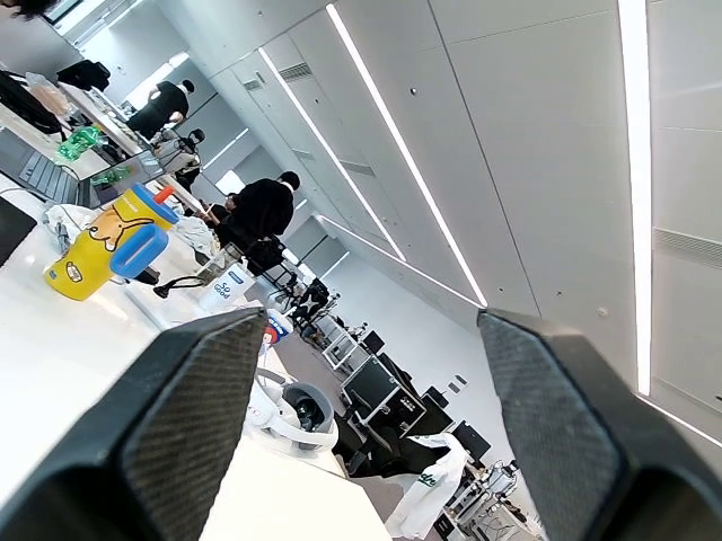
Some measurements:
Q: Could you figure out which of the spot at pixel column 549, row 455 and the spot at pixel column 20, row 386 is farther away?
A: the spot at pixel column 20, row 386
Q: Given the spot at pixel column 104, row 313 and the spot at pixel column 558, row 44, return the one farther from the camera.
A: the spot at pixel column 558, row 44
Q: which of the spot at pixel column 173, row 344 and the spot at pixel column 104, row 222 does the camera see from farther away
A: the spot at pixel column 104, row 222
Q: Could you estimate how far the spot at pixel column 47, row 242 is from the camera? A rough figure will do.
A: approx. 60 cm
